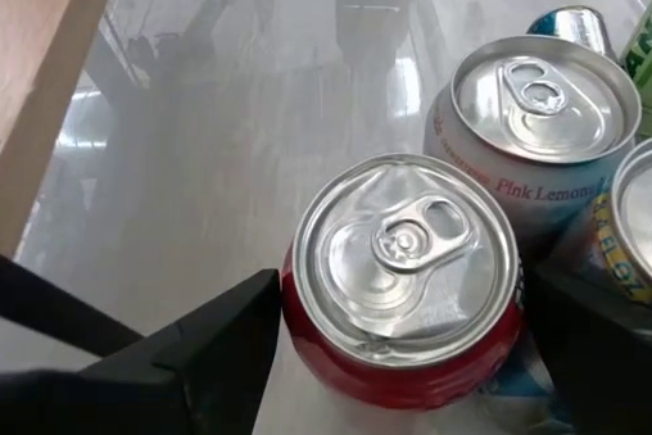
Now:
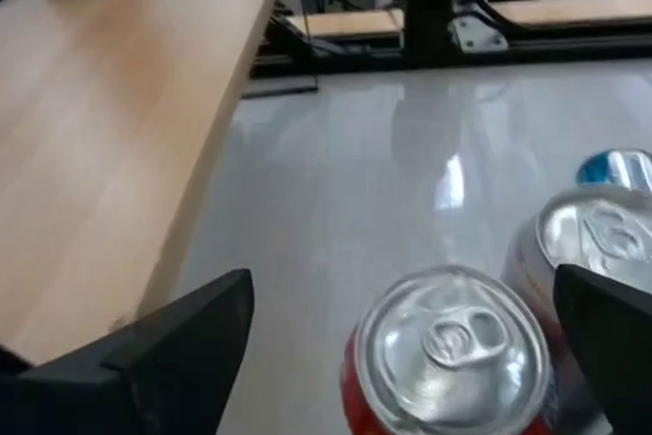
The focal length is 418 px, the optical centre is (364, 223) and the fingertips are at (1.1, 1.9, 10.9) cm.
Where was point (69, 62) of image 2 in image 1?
out of view
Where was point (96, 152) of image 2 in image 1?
out of view
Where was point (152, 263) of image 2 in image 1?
[22, 94]
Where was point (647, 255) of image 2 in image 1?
[568, 107]
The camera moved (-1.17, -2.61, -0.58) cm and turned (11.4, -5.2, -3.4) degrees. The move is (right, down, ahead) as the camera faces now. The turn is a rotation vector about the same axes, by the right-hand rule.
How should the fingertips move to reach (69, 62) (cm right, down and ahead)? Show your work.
Same point in image 1: out of view, so can't triangulate
Depth by eye ≈ 21.9 cm
Right of the camera ≈ -15.6 cm
Down from the camera ≈ -8.6 cm
From the fingertips = (right, down, depth) - fingertips = (-15.6, -8.6, 21.9) - (1.1, 1.9, 10.9) = (-16.7, -10.5, 11.0) cm
If I closed now, would that point be between the fingertips? no
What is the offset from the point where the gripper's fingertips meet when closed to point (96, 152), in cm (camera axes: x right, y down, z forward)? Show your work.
Same point in image 1: out of view, so can't triangulate
Depth by eye ≈ 15.8 cm
Right of the camera = (x - centre x) * depth / focal length = (96 - 364) * 15.8 / 418 = -10.1 cm
Down from the camera = (y - centre y) * depth / focal length = (152 - 223) * 15.8 / 418 = -2.7 cm
From the fingertips = (right, down, depth) - fingertips = (-10.1, -2.7, 15.8) - (1.1, 1.9, 10.9) = (-11.2, -4.6, 4.9) cm
If I closed now, would that point be between the fingertips? no
